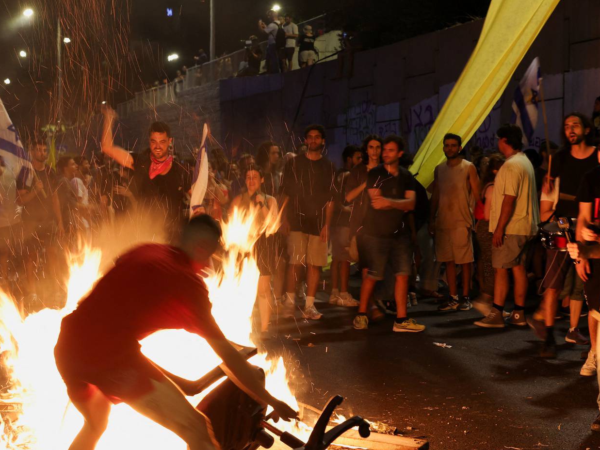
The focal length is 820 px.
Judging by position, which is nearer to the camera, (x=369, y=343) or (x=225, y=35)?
(x=369, y=343)

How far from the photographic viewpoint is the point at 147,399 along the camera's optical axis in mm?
3568

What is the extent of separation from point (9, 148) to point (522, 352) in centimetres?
730

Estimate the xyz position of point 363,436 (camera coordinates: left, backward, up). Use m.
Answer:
(-0.33, -4.31, -1.11)

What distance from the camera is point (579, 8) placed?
44.3ft

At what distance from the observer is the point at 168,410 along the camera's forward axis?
11.7 feet

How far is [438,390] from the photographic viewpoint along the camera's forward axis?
666 centimetres

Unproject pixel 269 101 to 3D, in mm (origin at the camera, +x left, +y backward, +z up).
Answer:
(891, -24317, 3664)

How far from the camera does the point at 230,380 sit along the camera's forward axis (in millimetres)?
4155

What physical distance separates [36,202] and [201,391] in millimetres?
7136

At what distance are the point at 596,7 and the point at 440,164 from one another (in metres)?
4.79

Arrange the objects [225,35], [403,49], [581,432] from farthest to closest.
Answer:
[225,35], [403,49], [581,432]

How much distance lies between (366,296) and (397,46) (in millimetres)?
10647

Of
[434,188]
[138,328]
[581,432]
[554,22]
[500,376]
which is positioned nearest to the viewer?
[138,328]

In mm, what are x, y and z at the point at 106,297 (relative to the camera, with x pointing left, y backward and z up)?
(847, -3588, -318)

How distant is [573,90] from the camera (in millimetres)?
13511

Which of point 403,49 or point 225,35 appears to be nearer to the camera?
point 403,49

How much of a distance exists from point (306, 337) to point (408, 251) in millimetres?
1466

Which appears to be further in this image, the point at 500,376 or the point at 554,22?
the point at 554,22

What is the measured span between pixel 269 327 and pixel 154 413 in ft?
19.8

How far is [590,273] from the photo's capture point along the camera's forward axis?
590 cm

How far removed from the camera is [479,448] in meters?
5.21

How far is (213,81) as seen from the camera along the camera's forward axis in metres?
27.5
